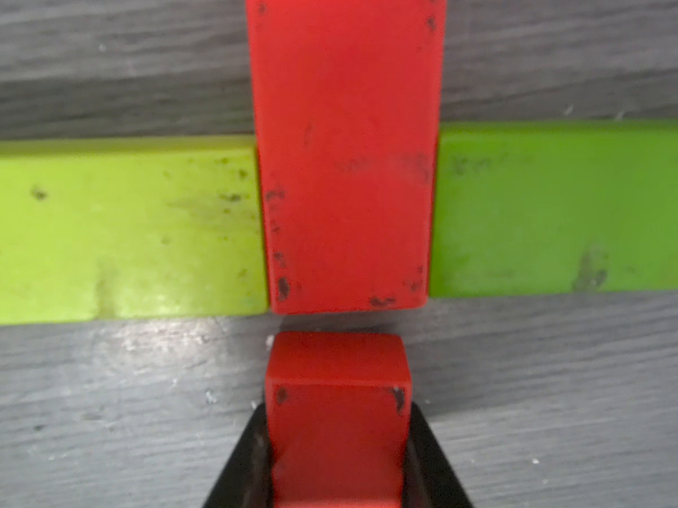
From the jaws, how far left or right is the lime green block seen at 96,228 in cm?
4.3 cm to the left.
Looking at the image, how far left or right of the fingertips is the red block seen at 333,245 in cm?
0.2 cm to the left.
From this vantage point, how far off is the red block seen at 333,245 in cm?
About 6.5 cm.
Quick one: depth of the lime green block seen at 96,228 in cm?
About 6.6 cm.
